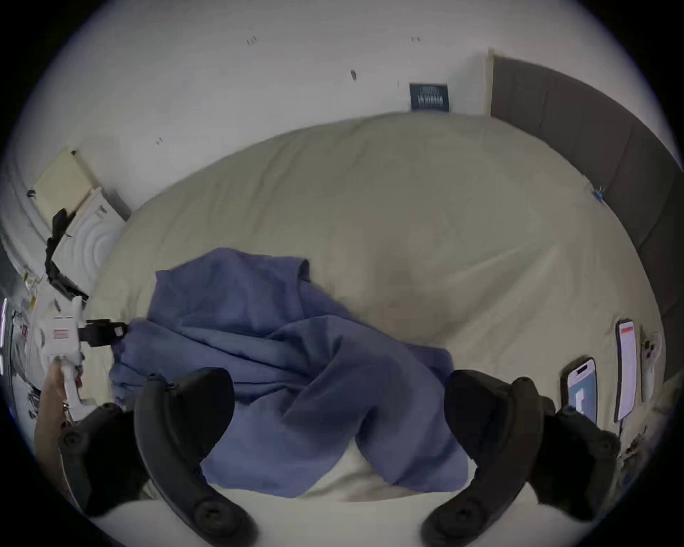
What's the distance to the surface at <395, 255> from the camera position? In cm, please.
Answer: 24.3 centimetres.
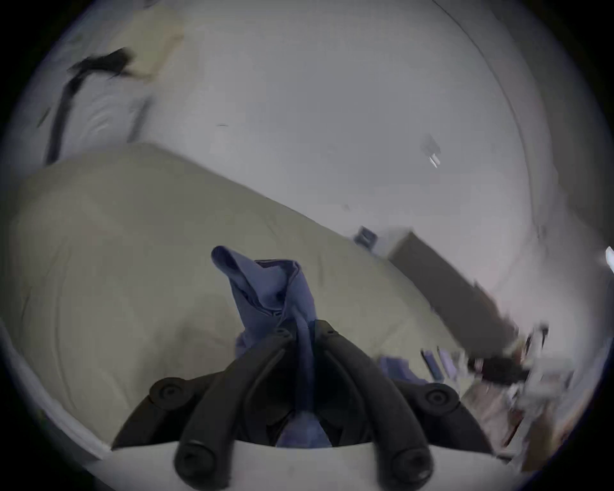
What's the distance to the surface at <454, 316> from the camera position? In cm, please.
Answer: 73.0 centimetres.
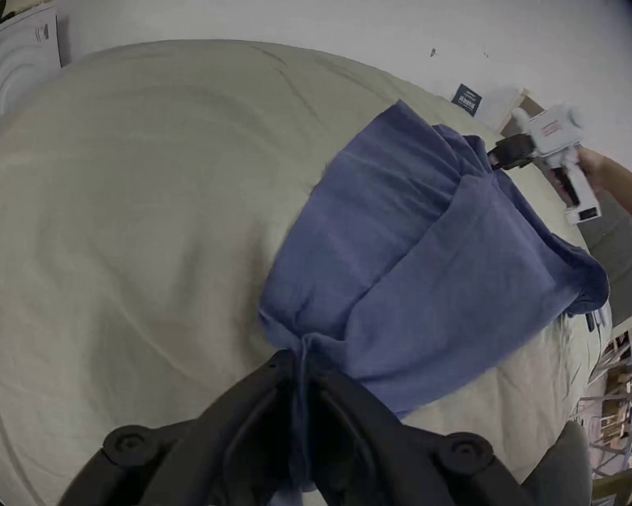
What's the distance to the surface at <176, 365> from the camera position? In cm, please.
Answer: 9.2 centimetres.
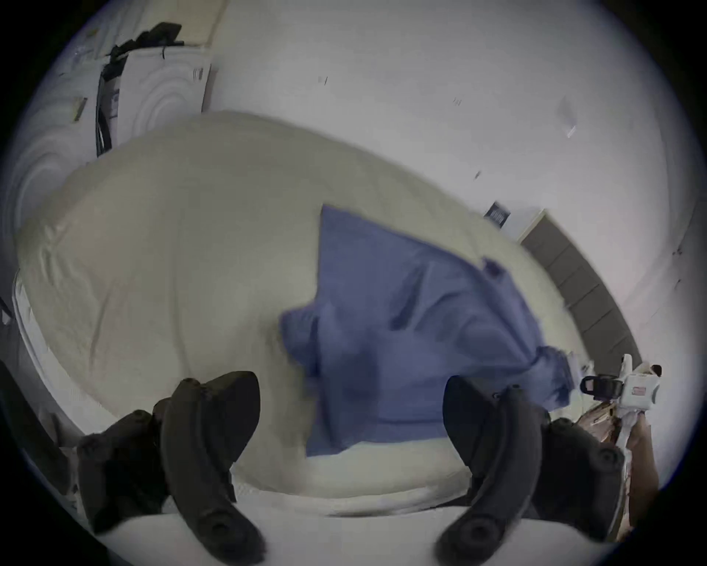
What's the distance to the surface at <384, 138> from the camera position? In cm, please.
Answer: 89.8 centimetres.
